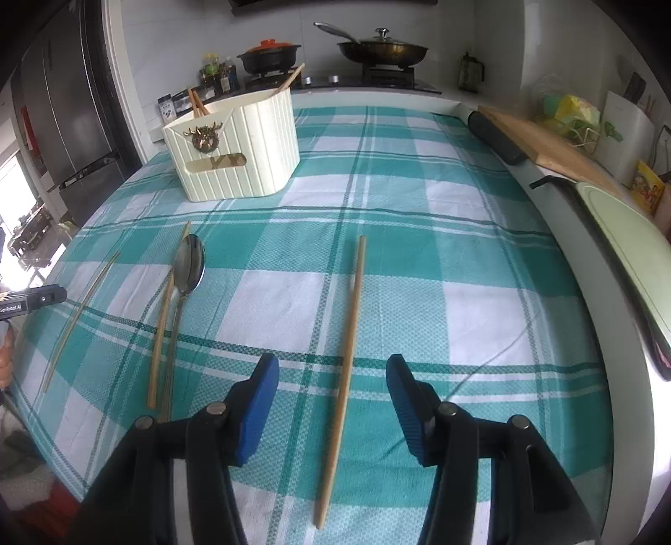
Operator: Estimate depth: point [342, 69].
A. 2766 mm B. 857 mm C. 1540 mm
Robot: B
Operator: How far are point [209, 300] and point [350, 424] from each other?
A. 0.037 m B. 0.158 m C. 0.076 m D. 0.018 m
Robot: B
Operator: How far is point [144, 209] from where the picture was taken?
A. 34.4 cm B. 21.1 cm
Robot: A
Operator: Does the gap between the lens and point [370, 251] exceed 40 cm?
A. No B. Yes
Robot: A
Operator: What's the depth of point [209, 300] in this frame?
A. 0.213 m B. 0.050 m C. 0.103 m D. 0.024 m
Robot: A
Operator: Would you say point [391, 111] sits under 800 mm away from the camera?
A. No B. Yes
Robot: B
